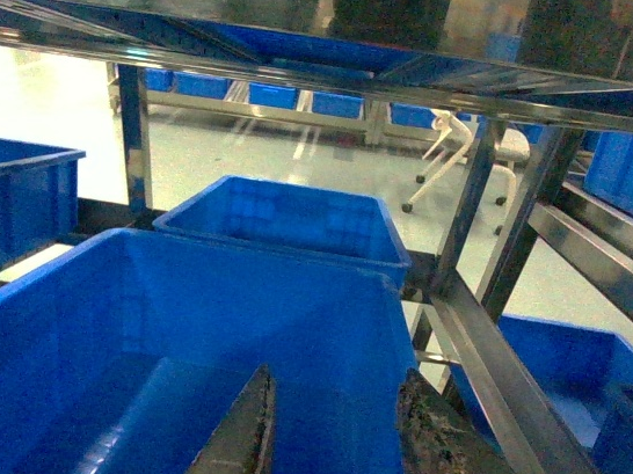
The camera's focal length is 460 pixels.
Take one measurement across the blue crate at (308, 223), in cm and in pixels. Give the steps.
Real size ~ 34.2 cm
Endpoints: (194, 196), (404, 246)
Size in pixels = sqrt((404 - 194)**2 + (246 - 196)**2) = 216 px
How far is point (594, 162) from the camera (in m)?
0.857
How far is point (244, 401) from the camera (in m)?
0.085
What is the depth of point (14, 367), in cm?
37.3
